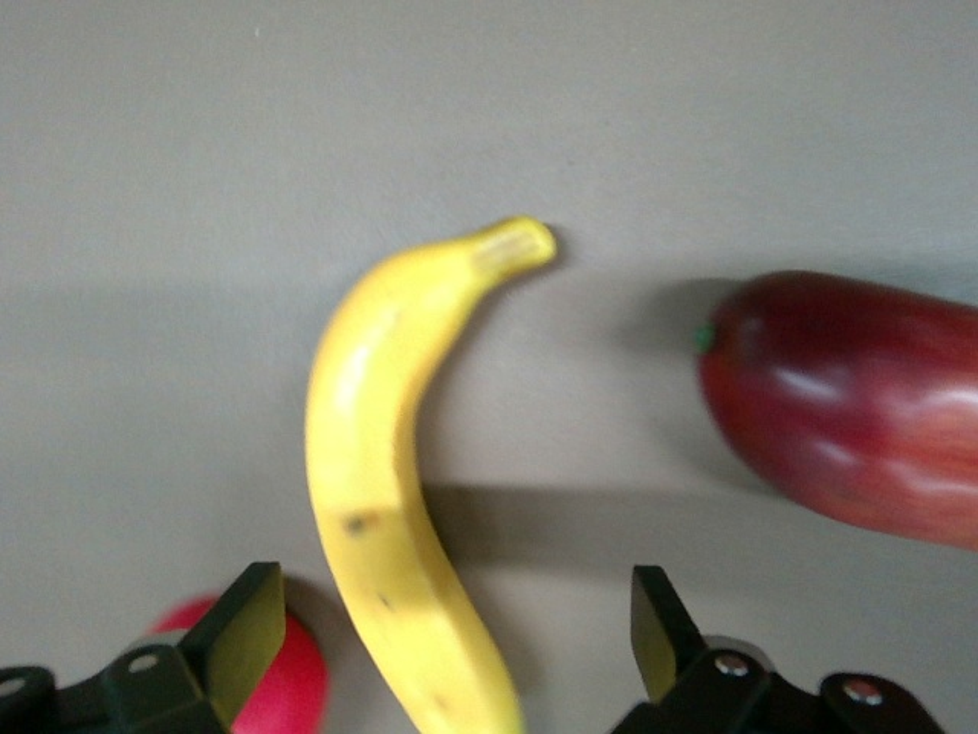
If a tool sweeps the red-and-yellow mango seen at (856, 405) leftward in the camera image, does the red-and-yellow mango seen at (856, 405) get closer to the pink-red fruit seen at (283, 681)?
yes
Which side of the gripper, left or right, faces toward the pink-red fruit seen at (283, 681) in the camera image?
left
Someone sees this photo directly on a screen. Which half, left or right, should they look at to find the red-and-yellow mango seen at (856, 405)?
right
